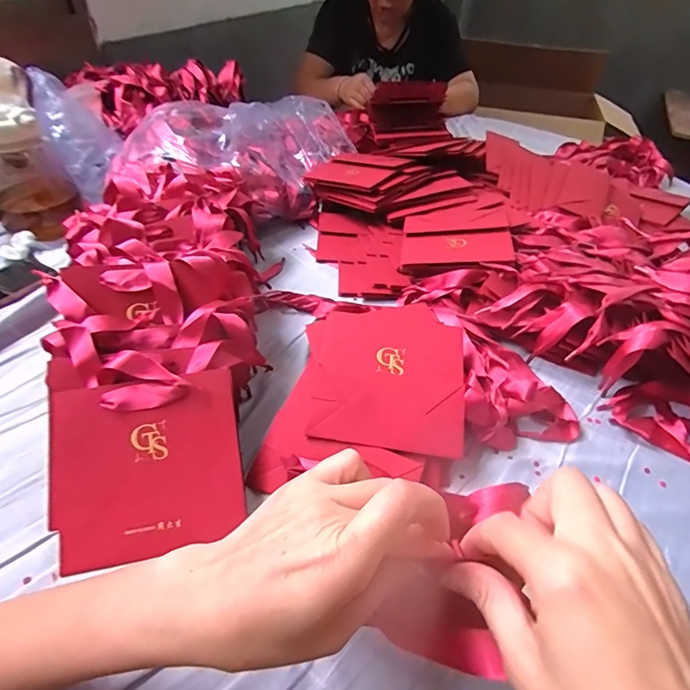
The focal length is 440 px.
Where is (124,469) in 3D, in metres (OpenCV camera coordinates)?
(-0.178, 0.101, 0.358)

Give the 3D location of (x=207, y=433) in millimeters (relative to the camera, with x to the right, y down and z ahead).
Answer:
(-114, 73, 366)

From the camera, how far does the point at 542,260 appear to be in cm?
51.9

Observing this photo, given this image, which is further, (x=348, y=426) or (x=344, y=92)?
(x=344, y=92)

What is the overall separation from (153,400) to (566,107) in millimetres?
1936

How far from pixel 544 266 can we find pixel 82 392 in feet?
1.589

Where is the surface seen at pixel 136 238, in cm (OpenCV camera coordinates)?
(-22.3, -11.4, 47.4)

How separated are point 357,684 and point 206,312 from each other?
0.306 meters

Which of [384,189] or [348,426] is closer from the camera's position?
[348,426]

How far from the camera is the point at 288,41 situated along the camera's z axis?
4.714 feet

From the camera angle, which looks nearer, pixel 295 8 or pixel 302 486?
pixel 302 486

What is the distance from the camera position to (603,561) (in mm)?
169

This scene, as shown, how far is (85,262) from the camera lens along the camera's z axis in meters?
0.410

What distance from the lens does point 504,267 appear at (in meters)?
0.530

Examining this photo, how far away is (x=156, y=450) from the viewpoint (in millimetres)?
361

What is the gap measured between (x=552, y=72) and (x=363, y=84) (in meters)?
1.555

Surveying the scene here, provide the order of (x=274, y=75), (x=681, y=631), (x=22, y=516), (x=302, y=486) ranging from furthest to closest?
(x=274, y=75)
(x=22, y=516)
(x=302, y=486)
(x=681, y=631)

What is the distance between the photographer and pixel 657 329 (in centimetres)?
42.2

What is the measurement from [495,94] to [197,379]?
1773mm

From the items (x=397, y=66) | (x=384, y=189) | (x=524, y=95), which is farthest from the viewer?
(x=524, y=95)

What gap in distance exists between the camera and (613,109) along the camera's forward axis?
1.704m

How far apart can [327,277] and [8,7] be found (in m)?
0.713

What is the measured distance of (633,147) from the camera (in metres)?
0.902
